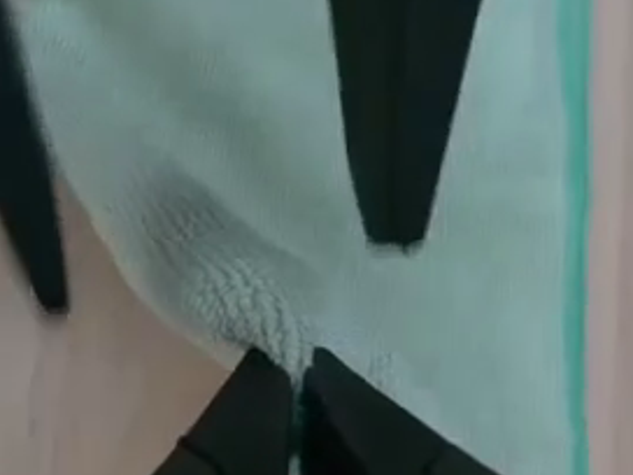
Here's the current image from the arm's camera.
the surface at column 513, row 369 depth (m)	0.250
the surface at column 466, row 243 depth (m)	0.257
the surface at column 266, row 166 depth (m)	0.238
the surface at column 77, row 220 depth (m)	0.225
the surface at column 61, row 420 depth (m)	0.210
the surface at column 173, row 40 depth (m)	0.240
